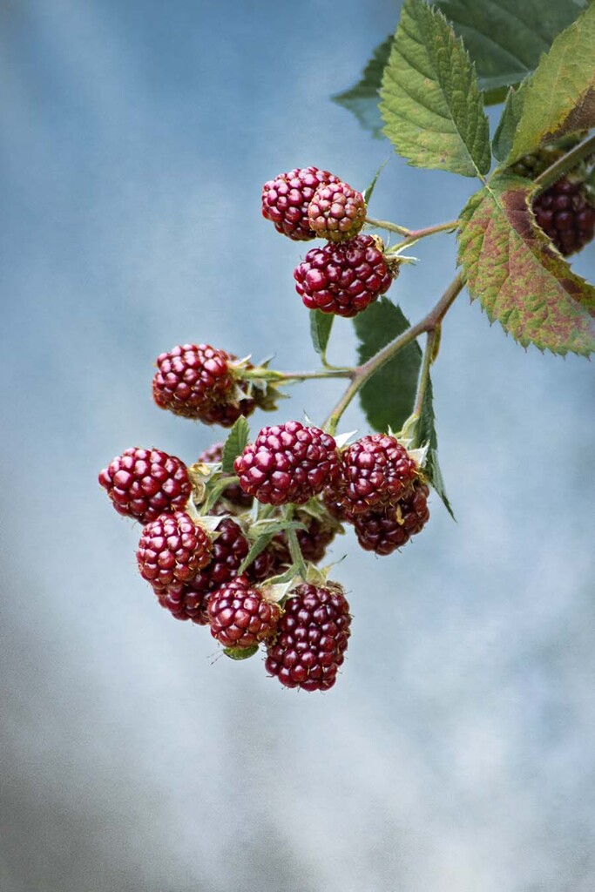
Prompt: Is the red blackberry near (310, 638)'s width under 30 millimeters?
Response: yes

Prompt: In the real world, how wide is the cluster of berries near (273, 474)?
Response: 58 millimeters

Prompt: How long is the cluster of berries near (273, 474), measured along its longest visible side?
Response: 94 millimeters

Prompt: Please, the length of the red blackberry near (310, 638)?
Response: 21 millimeters

